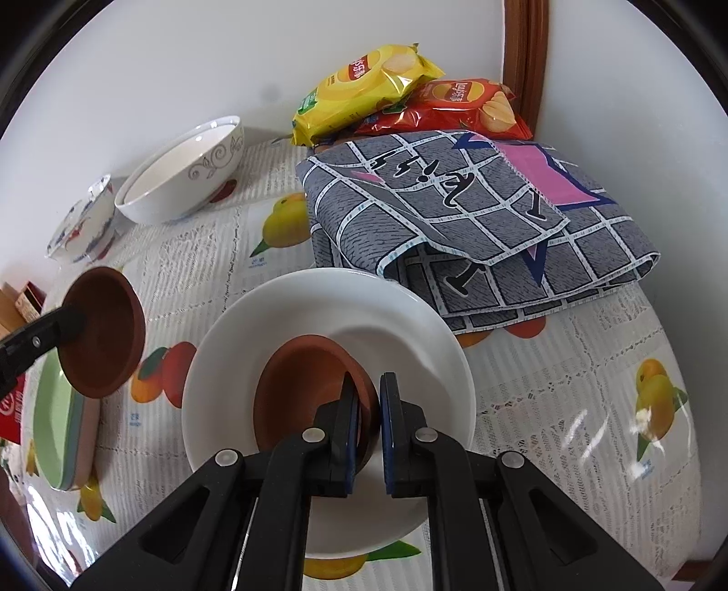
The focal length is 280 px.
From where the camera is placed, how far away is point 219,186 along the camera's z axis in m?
0.274

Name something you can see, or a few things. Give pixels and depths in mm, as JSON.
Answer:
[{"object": "white plate", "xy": [328, 309], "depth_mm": 134}]

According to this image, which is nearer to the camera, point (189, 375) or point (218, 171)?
point (189, 375)

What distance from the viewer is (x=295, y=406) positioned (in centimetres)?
12.7

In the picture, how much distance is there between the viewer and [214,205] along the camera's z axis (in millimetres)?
278

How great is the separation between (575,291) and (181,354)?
29.1cm

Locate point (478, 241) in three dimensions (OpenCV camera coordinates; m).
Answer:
(0.068, -0.043, 0.162)

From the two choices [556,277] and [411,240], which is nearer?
[411,240]

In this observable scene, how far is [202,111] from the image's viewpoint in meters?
0.293

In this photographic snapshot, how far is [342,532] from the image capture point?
0.082m

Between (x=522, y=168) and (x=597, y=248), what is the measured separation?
9.3 centimetres

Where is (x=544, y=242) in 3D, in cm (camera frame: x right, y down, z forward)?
(12.7, -4.9, 17.2)

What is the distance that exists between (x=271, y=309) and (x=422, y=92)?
306mm

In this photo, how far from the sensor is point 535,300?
157mm

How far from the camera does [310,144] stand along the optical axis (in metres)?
0.296

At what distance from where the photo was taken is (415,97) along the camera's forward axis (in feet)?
0.835

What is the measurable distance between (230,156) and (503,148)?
28.1 cm

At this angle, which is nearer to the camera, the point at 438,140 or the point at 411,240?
the point at 411,240
